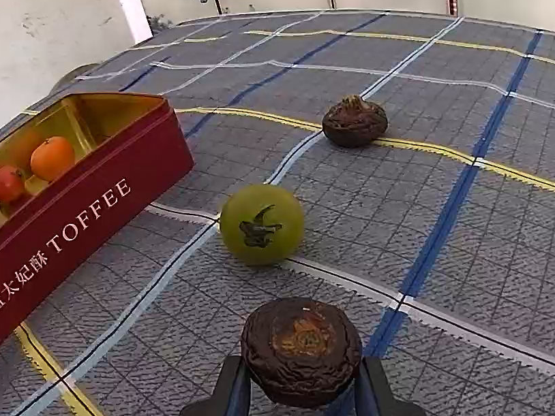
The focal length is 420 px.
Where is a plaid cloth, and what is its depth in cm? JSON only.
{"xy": [542, 277], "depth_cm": 15.9}
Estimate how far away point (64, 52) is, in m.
1.436
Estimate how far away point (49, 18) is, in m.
1.308
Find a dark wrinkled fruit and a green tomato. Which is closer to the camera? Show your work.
Dark wrinkled fruit: at (302, 350), depth ≈ 11.4 cm
Green tomato: at (261, 223), depth ≈ 17.4 cm
Compare the depths: 11.4 < 17.4
Closer: dark wrinkled fruit
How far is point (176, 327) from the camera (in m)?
0.175
